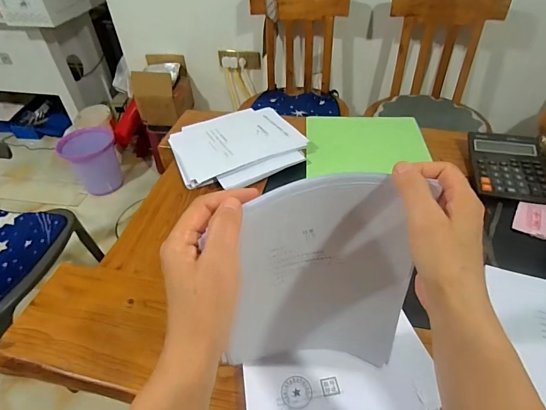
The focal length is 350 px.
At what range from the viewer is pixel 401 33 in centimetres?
151.8

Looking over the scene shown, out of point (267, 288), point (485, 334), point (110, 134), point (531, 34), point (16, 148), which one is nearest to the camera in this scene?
point (485, 334)

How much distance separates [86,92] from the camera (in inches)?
91.76

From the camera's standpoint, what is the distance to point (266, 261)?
34.7 cm

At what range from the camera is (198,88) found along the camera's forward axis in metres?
1.991

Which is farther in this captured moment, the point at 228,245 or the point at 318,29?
the point at 318,29

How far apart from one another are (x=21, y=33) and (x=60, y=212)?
4.520 feet

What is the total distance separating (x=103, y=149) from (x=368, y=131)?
1.443m

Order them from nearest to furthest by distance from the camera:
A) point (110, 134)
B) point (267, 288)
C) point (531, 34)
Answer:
point (267, 288)
point (531, 34)
point (110, 134)

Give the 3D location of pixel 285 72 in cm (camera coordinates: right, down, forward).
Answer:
(6.0, -64.4, 171.5)

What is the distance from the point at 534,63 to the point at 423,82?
0.496m

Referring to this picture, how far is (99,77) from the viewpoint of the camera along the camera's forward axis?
2336 millimetres

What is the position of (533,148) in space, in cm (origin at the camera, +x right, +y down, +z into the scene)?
(62.1, -13.6, 83.9)

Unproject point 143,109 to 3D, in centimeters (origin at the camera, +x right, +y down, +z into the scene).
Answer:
(-64.3, -47.7, 175.2)

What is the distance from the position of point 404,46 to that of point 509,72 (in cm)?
56.7

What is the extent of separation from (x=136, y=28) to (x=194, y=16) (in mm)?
303

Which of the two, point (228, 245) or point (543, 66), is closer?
point (228, 245)

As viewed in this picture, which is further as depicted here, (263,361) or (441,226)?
(263,361)

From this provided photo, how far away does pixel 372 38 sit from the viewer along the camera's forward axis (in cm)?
158.9

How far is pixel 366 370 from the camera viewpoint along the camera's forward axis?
475 millimetres

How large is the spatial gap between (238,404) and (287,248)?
271mm

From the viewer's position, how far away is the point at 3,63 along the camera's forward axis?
2105mm

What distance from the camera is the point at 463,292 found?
24.1cm
